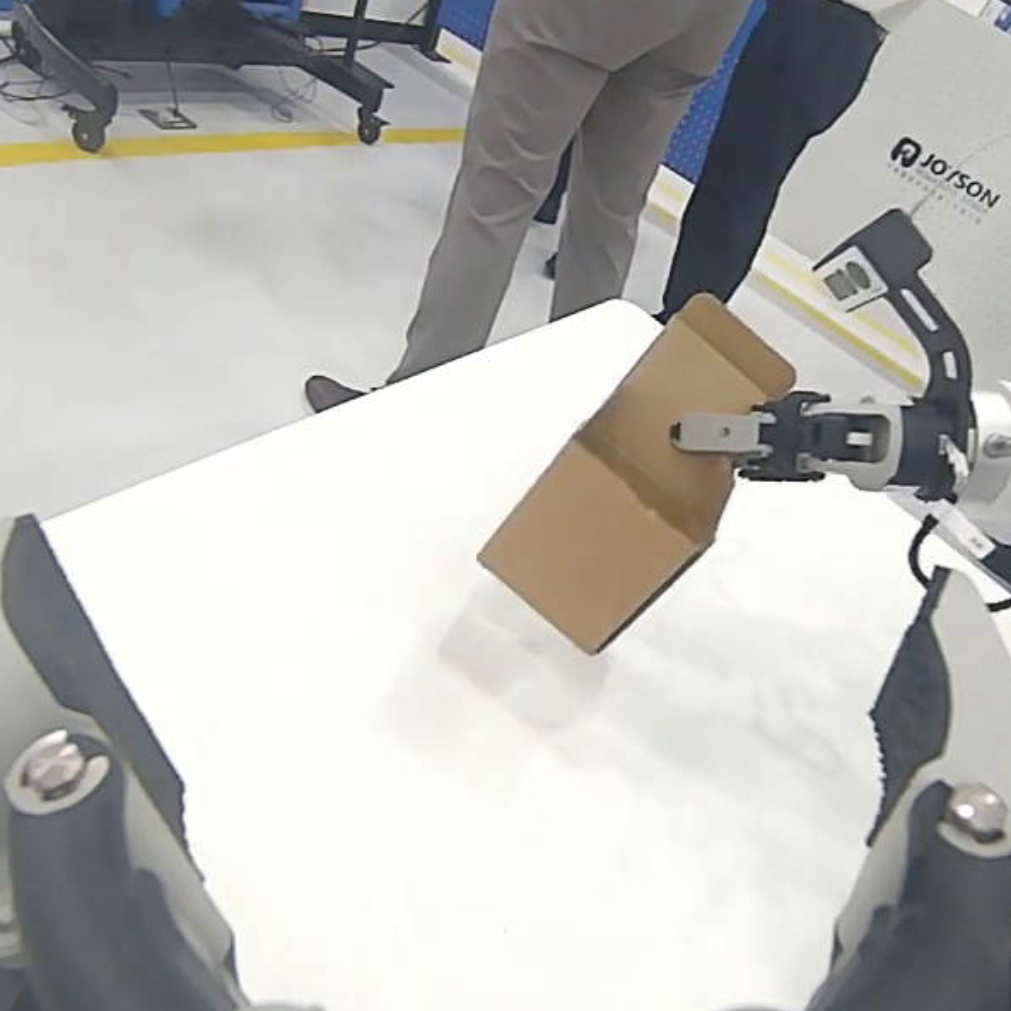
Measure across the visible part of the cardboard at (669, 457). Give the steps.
Actual size ≈ 20.0 cm
Opposite edges: (537, 612), (766, 345)
Size in pixels = √((766 - 537)² + (612 - 345)²) = 352 px
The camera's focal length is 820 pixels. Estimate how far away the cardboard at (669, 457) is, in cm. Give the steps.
Depth = focal length · actual size / size in pixels = 820 · 20.0 / 352 = 46.6 cm
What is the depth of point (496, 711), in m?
0.468
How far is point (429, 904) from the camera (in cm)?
37.1
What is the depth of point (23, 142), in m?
1.847
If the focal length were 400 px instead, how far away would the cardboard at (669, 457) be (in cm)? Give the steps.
Depth = focal length · actual size / size in pixels = 400 · 20.0 / 352 = 22.7 cm
